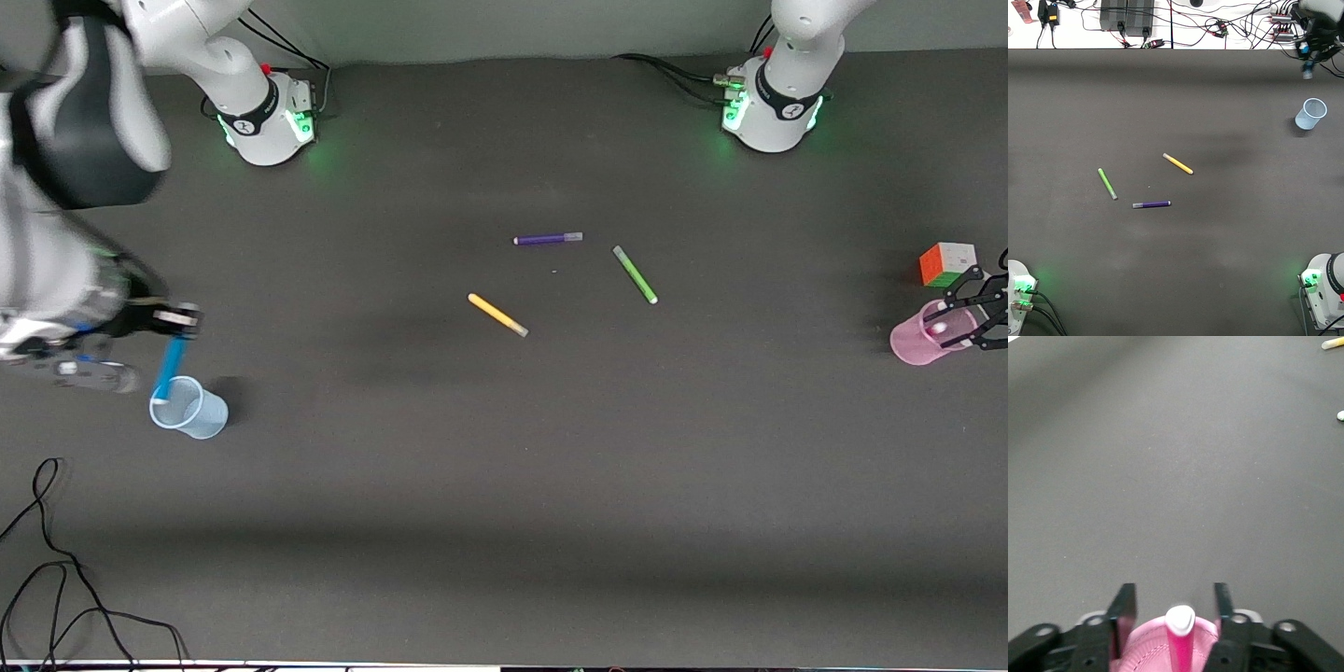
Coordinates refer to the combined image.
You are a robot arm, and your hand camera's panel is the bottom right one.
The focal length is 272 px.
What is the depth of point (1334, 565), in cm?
30.5
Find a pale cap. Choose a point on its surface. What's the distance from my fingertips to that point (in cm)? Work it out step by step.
Where the fingertips would meet: pixel (1174, 609), depth ≈ 16.4 cm
Pale cap: pixel (1180, 618), depth ≈ 16.2 cm
Forward = object depth − fingertip depth = 16.2 − 16.4 = -0.2 cm
Right of the fingertips ≈ 0.3 cm
Down from the fingertips ≈ 0.5 cm
Straight-line distance = √(forward² + right² + down²) = √((-0.2)² + 0.3² + 0.5²) = 0.6 cm
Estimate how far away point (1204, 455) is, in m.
0.38
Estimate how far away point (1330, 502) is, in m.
0.35
